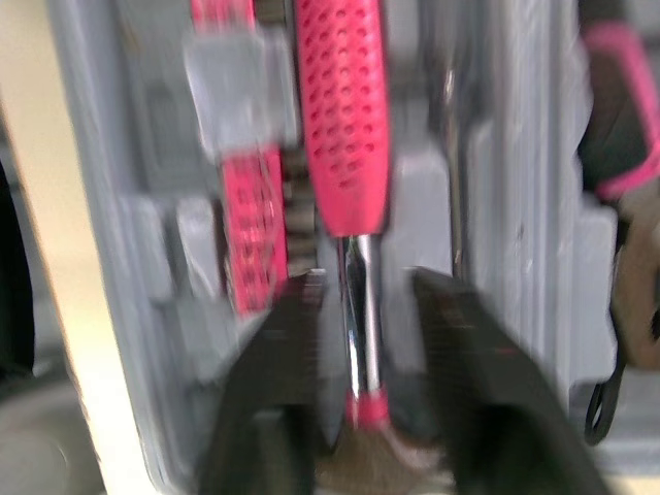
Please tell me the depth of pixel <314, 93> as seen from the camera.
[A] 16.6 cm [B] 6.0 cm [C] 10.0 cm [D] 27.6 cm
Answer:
C
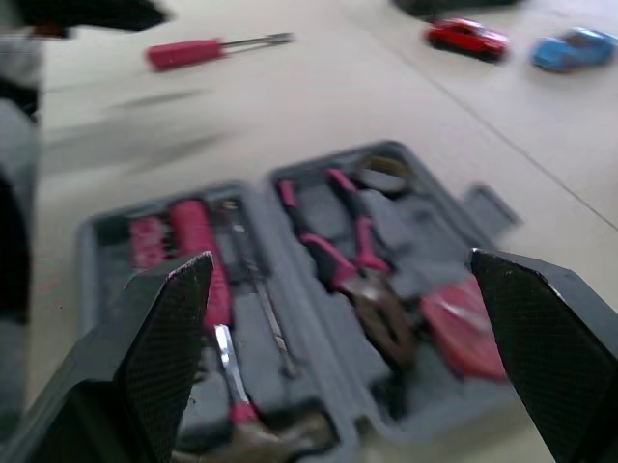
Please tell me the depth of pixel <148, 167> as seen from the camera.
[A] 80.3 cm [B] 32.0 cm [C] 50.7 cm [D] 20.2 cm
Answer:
B
